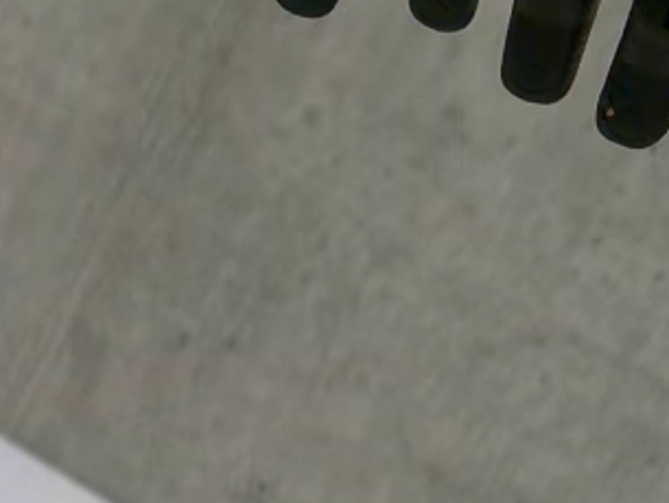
how far away is the spot at (x=143, y=302) from the camera in this shot
Options: 0.372 m | 0.694 m
=> 0.694 m
Estimate how far from the lens the spot at (x=283, y=405) is.
Options: 0.678 m | 1.303 m
=> 0.678 m
The spot at (x=149, y=311) and the spot at (x=254, y=265): distance?
Options: 0.066 m | 0.095 m | 0.045 m
=> 0.095 m
